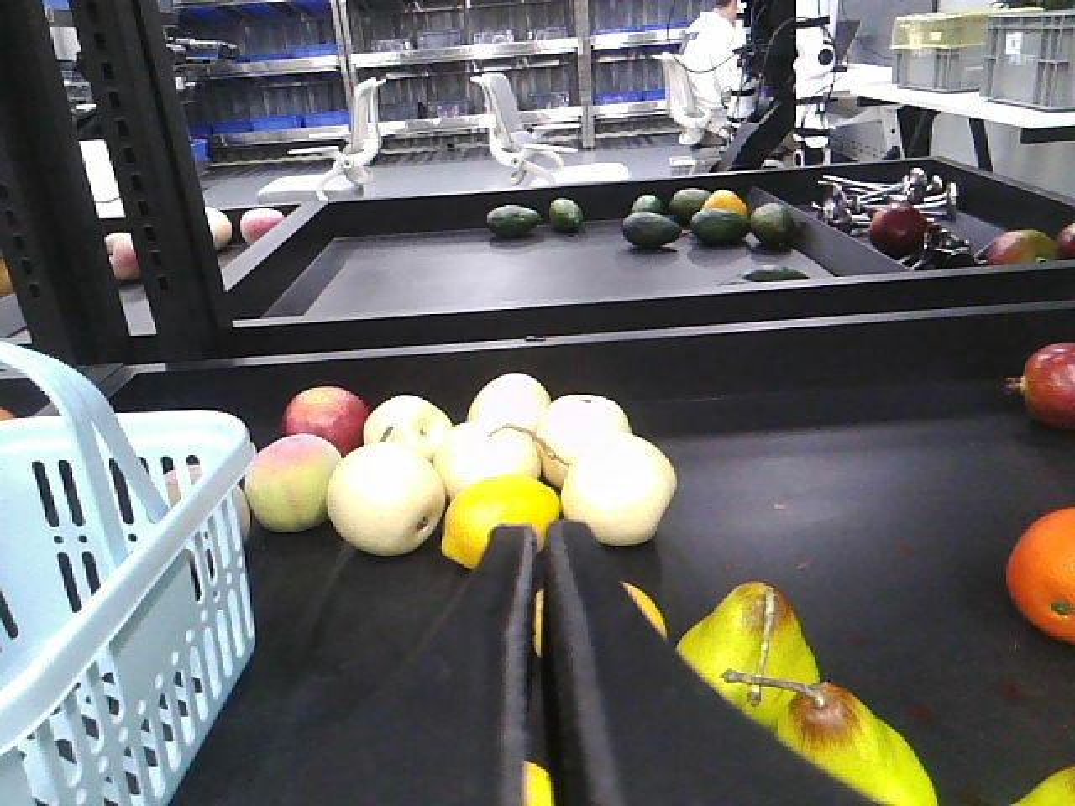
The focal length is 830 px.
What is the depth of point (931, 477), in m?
0.668
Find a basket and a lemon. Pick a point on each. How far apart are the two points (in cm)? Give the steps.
Basket: pixel (125, 591), depth ~ 35.4 cm
Lemon: pixel (491, 502), depth ~ 57.9 cm
Offset across the image ~ 14.2 cm
Depth offset = 57.9 - 35.4 = 22.5 cm
Total distance = sqrt(offset across the image**2 + depth offset**2) = sqrt(14.2**2 + 22.5**2) = 26.6 cm
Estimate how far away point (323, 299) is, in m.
1.226
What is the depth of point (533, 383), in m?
0.736
